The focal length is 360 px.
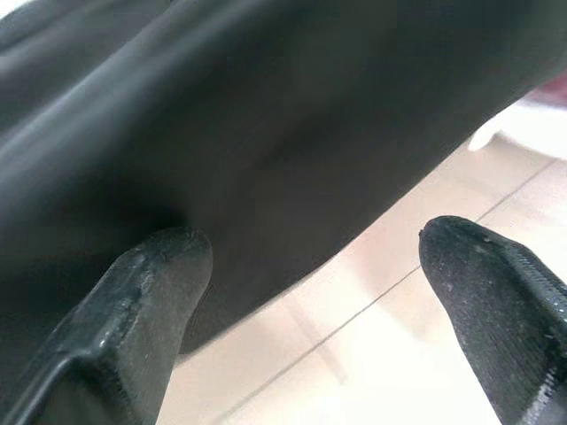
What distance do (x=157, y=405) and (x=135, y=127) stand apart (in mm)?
58

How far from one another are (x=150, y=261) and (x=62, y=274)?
3.2 centimetres

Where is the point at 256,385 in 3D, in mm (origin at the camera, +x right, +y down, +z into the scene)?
(-59, 339, 703)

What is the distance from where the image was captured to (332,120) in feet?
0.337

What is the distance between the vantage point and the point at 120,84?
83 mm

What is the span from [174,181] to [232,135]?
1.8 cm

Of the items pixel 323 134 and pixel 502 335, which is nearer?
pixel 502 335

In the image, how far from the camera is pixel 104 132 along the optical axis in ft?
0.261

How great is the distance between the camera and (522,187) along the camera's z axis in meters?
0.811

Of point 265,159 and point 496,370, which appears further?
point 265,159

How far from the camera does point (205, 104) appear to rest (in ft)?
0.274

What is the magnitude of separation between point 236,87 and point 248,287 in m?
0.074

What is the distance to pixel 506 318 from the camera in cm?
6.6

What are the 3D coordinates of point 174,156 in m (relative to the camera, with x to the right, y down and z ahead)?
(-0.027, -0.013, 0.086)

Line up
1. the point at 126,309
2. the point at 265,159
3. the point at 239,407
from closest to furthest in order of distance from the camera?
the point at 126,309, the point at 265,159, the point at 239,407

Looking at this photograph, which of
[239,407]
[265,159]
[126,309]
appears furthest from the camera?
[239,407]

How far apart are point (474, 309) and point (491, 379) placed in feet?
0.045

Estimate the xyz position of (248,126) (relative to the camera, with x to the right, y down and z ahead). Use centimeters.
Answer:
(-1.0, -2.2, 9.1)

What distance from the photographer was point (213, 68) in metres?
0.082

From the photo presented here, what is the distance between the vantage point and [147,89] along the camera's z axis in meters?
0.081

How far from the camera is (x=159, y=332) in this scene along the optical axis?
0.232ft

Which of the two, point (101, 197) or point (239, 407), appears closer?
point (101, 197)
